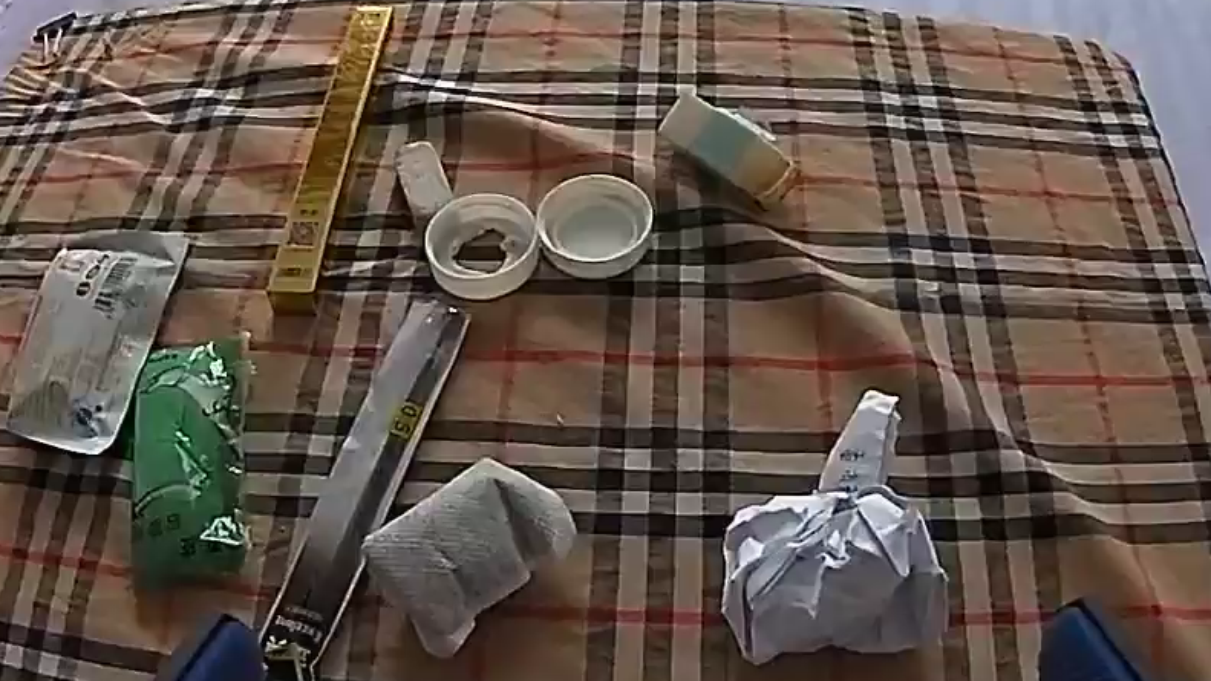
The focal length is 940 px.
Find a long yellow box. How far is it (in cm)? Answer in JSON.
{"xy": [331, 158], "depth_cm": 34.2}
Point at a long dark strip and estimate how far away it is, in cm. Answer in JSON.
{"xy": [372, 472], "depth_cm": 28.5}
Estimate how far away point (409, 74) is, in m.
0.391
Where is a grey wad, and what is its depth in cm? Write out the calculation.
Location: (467, 551)
Opposite edges: (397, 607), (540, 484)
Span in the image = √((540 − 397)² + (607 − 484)²) = 189 px
Physical span ≈ 5.4 cm
Depth = focal length × physical span / span in the image = 940 × 5.4 / 189 = 26.9 cm
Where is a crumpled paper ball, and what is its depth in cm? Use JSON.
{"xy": [829, 566], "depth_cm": 23.0}
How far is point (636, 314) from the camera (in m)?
0.320
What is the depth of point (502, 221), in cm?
33.7
